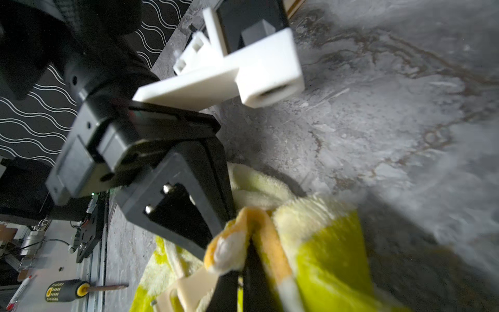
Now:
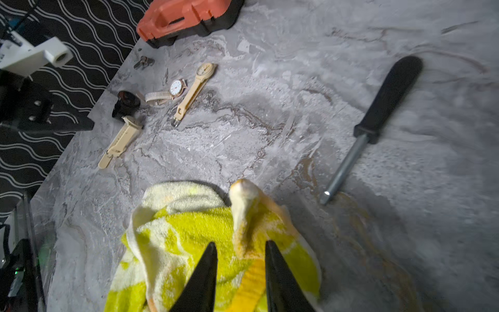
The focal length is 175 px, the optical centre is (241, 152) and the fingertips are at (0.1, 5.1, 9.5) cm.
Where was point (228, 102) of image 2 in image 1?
[350, 27]
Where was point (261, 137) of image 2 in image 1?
[441, 99]
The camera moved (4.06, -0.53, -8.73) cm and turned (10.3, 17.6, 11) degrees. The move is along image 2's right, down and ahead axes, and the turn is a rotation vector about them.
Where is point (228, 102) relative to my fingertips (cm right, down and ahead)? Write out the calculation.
Same point in image 1: (350, 27)
Lens distortion: small
Without the rotation = (350, 27) rotated by (-10.3, -17.6, -11) degrees = (262, 69)
Parallax in x = 262 - 228 = 34 px
Pixels from centre = 262 - 241 = 21 px
Depth = (focal length * move right - pixels from centre * move ahead) / parallax = (175 * 4.06 - 21 * (-8.73)) / 34 = (710.5 - (-183.33)) / 34 = 893.83 / 34 = 26.3 cm
Right of the camera ~ -2.0 cm
Down from the camera ~ -7.1 cm
From the fingertips = (right, down, depth) - fingertips = (-2.0, -7.1, 26.3) - (0.1, 5.1, 9.5) = (-2.1, -12.2, 16.8) cm
Between the fingers? no
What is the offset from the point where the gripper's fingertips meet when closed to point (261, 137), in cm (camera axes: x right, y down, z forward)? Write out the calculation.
Same point in image 1: (441, 99)
Lens distortion: small
Without the rotation = (441, 99) rotated by (-10.3, -17.6, -11) degrees = (335, 117)
Parallax in x = 335 - 261 = 74 px
Pixels from centre = 335 - 241 = 94 px
Depth = (focal length * move right - pixels from centre * move ahead) / parallax = (175 * 4.06 - 94 * (-8.73)) / 74 = (710.5 - (-820.62)) / 74 = 1531.12 / 74 = 20.7 cm
Right of the camera = (x - centre x) * depth / focal length = (261 - 241) * 20.7 / 175 = 2.4 cm
Down from the camera = (y - centre y) * depth / focal length = (137 - 152) * 20.7 / 175 = -1.8 cm
From the fingertips = (right, down, depth) - fingertips = (2.4, -1.8, 20.7) - (0.1, 5.1, 9.5) = (2.3, -6.9, 11.2) cm
Between the fingers? no
